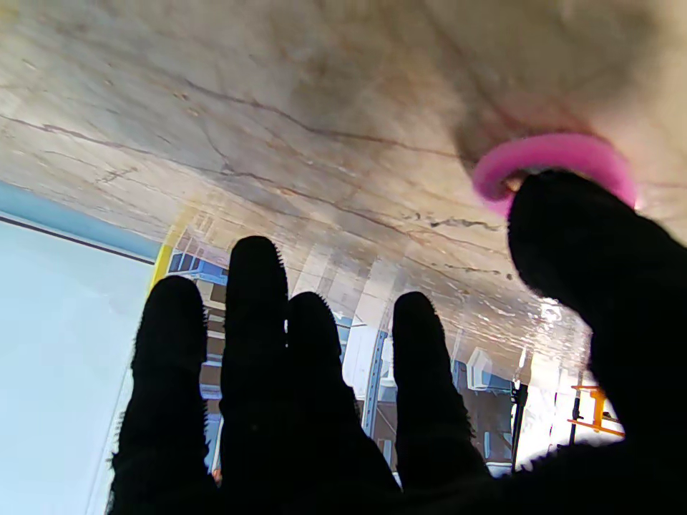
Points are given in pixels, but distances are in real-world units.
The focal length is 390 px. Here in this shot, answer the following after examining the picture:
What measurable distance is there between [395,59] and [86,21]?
2.90 inches

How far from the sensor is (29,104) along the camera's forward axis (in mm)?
144

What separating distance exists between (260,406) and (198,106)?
0.277 ft

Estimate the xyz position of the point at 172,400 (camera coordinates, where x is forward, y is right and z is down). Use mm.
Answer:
(100, -44, 37)

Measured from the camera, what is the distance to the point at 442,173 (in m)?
0.11

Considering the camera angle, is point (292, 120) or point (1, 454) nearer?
point (292, 120)

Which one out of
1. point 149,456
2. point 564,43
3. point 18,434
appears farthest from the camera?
point 18,434

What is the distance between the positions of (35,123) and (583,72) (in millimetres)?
199

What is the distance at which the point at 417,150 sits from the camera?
102mm

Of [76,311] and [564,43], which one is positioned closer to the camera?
[564,43]

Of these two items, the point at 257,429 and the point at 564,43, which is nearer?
the point at 564,43

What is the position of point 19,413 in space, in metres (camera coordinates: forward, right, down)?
(0.316, -0.268, 0.129)

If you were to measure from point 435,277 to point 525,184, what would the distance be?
0.13m

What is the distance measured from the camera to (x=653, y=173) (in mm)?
85

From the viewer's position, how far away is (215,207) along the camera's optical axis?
209 millimetres

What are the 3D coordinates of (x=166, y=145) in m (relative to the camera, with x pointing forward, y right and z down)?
(0.145, -0.066, -0.042)

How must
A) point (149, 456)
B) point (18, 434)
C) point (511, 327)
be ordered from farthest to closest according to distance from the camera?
point (18, 434) > point (511, 327) > point (149, 456)

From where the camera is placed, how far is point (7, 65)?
120mm

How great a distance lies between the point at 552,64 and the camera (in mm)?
66

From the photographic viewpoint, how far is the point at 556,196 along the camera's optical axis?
3.16 inches

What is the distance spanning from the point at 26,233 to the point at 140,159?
0.806 ft

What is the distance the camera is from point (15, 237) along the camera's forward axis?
324 mm
